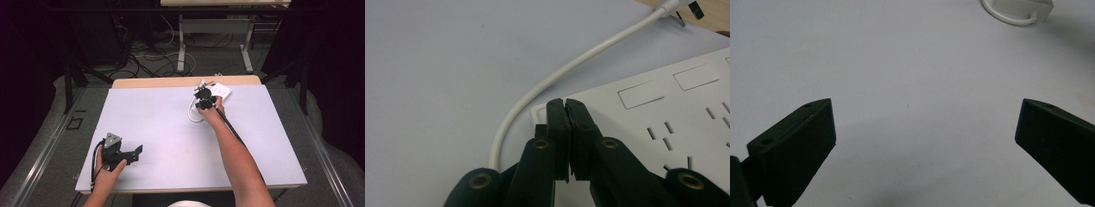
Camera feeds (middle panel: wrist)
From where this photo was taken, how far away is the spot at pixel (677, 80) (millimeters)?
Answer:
131 millimeters.
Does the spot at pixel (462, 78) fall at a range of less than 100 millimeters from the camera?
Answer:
No.
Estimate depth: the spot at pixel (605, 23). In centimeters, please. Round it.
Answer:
18 centimeters.
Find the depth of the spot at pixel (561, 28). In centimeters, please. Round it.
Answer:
18 centimeters.
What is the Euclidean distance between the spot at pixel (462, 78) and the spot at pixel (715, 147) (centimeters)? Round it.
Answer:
19 centimeters.
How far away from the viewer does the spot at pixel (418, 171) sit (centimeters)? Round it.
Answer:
13 centimeters.
